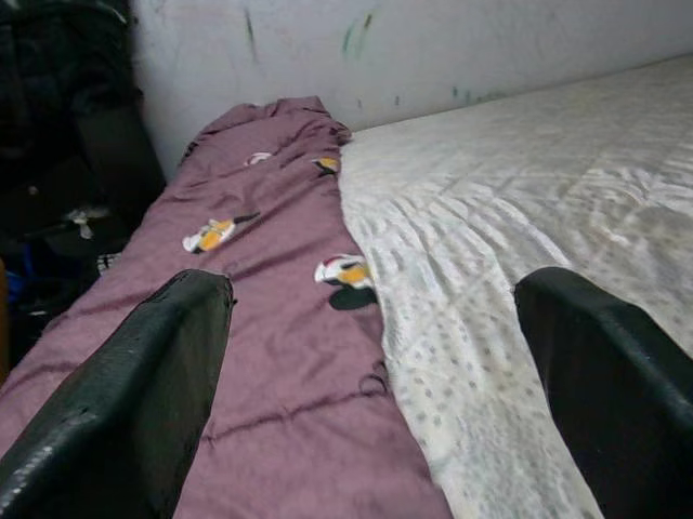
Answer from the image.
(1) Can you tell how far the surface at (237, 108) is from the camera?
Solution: Close to 132.1 cm.
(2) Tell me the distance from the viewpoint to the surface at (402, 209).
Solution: About 71.9 cm from the camera.
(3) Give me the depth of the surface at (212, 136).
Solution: It's about 126.0 cm away.
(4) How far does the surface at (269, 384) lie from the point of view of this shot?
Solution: It's about 36.1 cm away.
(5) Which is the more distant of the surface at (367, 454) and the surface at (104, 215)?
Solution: I think the surface at (104, 215).
